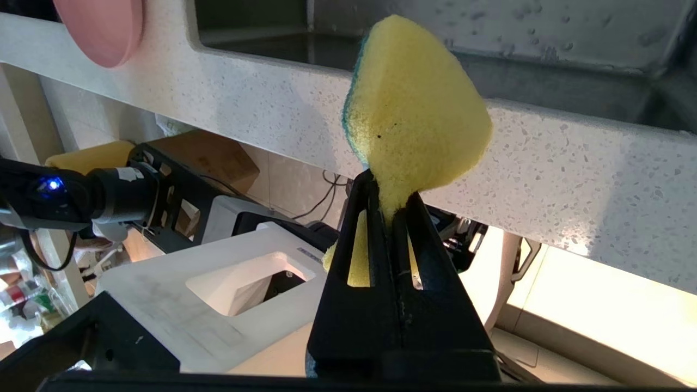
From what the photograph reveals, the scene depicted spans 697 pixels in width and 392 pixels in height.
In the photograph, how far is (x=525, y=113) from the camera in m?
0.255

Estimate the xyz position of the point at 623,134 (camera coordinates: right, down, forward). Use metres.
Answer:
(0.179, -0.041, 0.228)

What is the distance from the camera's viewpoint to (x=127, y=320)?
24.8 centimetres

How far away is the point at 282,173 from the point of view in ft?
5.524

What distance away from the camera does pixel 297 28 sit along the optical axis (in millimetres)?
558

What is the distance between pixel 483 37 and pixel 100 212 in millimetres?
583

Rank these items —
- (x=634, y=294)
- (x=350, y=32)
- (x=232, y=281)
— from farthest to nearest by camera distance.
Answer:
(x=634, y=294)
(x=350, y=32)
(x=232, y=281)

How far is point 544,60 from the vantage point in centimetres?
40.8

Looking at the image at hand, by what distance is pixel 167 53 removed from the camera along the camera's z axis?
449 millimetres

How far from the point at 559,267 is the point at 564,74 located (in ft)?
3.213

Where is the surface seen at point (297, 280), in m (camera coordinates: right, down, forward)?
(-0.073, 0.114, 0.484)

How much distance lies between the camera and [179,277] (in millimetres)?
310

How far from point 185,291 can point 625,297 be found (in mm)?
1285

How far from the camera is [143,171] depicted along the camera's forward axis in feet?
1.865

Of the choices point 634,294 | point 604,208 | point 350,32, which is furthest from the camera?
point 634,294

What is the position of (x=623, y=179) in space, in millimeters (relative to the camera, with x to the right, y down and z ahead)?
(185, -12, 236)

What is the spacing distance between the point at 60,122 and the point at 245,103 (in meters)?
3.300

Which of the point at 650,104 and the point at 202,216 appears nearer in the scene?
the point at 650,104

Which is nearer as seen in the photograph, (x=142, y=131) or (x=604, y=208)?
(x=604, y=208)

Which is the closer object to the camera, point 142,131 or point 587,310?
point 587,310

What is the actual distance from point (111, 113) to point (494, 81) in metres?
2.675

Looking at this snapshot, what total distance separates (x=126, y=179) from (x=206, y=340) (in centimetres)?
39.4

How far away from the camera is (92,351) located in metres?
0.249
